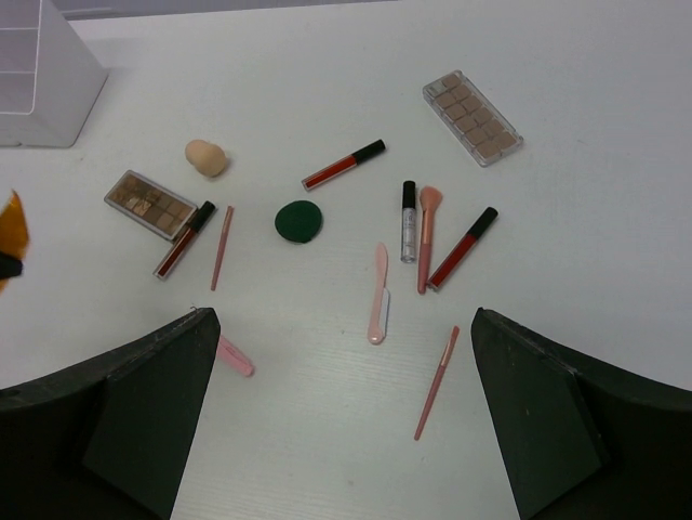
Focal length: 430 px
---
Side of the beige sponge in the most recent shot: left.
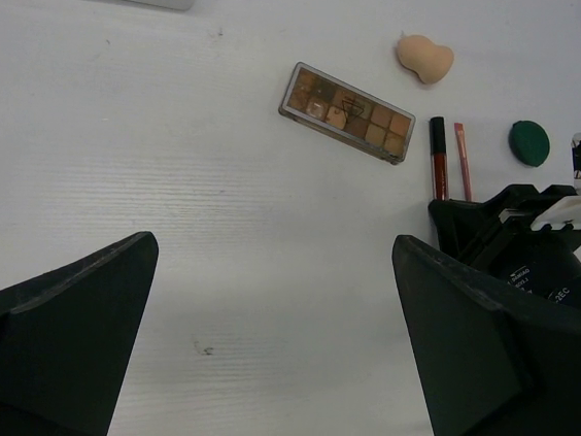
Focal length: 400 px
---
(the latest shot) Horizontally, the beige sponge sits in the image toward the right.
